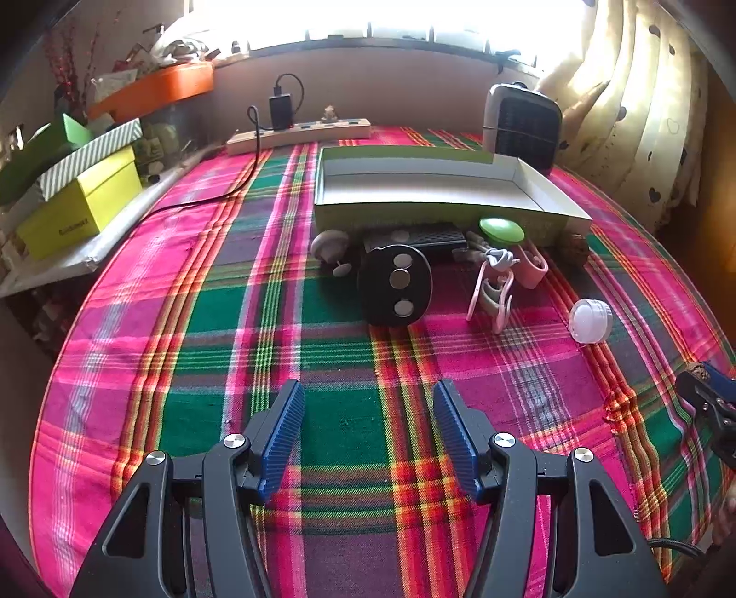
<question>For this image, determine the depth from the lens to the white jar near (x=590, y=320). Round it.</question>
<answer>Approx. 13 cm.</answer>
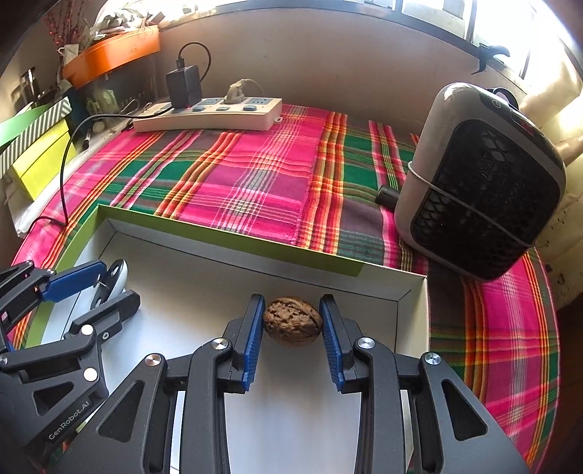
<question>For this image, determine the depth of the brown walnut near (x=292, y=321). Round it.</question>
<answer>Approx. 10 cm.</answer>
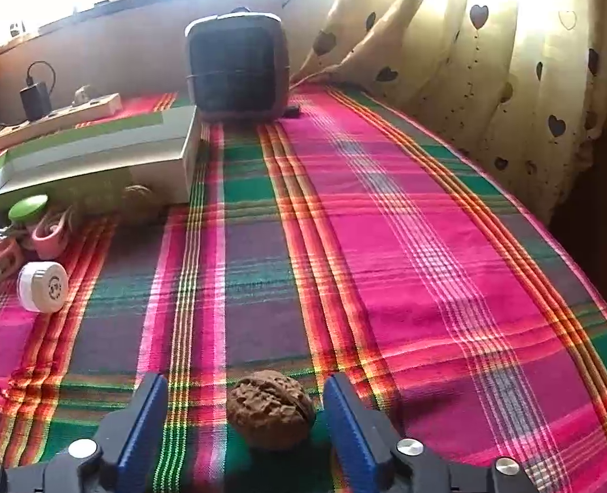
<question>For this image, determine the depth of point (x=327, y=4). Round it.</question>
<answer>Approx. 56 cm.</answer>
